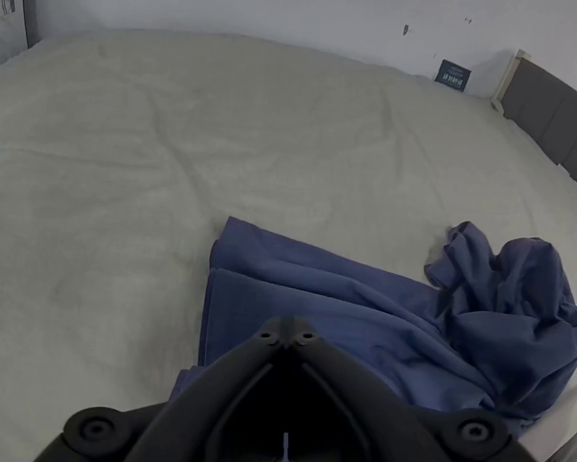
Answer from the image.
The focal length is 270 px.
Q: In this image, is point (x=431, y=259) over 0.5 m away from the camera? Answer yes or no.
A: No.
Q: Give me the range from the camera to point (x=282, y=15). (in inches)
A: ~30.3 in.
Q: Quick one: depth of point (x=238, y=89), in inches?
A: ~17.6 in.
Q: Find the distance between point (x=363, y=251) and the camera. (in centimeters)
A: ~27.6 cm.
